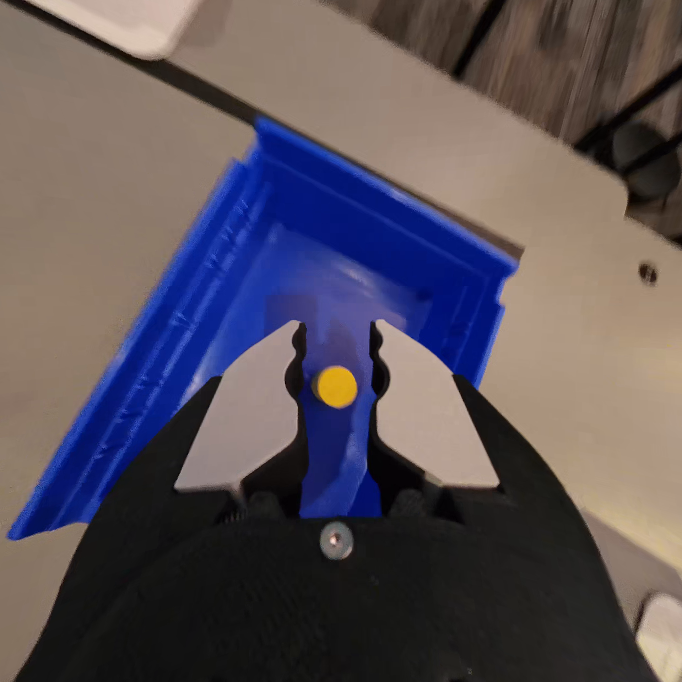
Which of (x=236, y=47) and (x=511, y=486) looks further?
(x=236, y=47)

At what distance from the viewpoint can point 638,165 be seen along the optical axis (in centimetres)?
125.0

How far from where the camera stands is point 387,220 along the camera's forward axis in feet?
0.743

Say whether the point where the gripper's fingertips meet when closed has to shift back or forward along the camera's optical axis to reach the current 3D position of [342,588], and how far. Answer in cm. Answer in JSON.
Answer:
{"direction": "back", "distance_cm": 10.1}

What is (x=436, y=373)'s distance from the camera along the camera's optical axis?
0.315 feet

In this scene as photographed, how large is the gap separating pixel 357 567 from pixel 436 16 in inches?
76.37

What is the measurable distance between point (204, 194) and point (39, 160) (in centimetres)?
14.0

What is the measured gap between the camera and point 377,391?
0.364 ft

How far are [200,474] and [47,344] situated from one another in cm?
28.3

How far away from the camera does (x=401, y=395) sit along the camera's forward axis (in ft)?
0.285

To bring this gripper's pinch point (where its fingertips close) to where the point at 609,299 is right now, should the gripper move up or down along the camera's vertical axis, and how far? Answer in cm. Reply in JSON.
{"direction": "up", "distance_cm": 4.7}

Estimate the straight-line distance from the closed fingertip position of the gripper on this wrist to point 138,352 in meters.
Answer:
0.125

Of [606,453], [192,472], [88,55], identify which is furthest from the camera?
[606,453]

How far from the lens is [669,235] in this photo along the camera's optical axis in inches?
52.71

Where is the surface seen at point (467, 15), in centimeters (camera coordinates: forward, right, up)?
(128.6, 56.7, 146.1)

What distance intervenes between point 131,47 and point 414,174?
1.005 feet

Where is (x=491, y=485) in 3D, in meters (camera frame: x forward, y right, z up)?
(0.063, 0.033, -0.032)

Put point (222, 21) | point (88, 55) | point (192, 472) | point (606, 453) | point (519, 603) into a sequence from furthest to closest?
1. point (606, 453)
2. point (222, 21)
3. point (88, 55)
4. point (192, 472)
5. point (519, 603)

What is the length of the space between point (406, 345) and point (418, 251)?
16.1 cm

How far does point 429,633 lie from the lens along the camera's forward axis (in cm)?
4.1

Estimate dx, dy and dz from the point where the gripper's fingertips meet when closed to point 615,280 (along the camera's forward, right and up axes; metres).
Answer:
(0.227, 0.358, 0.072)

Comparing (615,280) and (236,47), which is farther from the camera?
(615,280)

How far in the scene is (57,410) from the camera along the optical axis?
0.240 metres

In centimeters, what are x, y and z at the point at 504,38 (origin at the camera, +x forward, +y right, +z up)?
(131.0, 74.7, 138.6)

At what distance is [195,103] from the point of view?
28.8 centimetres

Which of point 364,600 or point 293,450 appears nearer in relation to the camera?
point 364,600

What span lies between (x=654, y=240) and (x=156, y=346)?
634 mm
